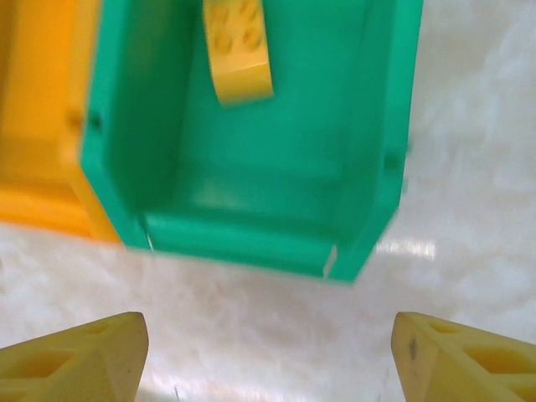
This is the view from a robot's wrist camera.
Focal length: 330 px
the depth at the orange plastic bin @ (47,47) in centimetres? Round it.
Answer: Roughly 21 cm.
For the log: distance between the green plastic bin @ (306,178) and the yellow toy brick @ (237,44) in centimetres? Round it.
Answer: Roughly 8 cm.
